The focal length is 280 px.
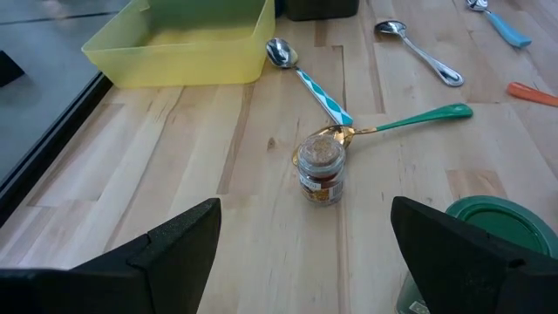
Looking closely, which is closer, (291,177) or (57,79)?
(291,177)

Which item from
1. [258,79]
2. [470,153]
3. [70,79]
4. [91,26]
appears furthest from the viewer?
[91,26]

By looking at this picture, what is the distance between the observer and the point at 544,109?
11.47 inches

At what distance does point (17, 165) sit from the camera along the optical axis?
32.7cm

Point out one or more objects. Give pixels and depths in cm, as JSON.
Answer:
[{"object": "small spice jar", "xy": [322, 170], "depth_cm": 22.0}]

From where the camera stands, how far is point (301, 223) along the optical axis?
9.80 inches

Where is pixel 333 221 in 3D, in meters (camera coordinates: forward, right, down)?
(0.246, 0.045, 0.054)

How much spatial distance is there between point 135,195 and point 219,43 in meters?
0.204

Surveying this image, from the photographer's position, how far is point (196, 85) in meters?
0.408

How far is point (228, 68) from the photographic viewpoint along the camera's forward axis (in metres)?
0.376

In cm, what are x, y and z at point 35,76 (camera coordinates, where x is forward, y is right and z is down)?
(235.0, -207.1, -70.1)

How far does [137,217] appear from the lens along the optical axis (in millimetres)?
278

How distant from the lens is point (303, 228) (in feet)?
0.807

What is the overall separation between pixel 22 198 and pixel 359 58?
449mm

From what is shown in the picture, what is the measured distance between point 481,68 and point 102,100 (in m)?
0.522

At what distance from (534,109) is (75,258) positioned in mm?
480

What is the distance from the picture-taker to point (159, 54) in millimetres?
370

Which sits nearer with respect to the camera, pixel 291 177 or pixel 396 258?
pixel 396 258
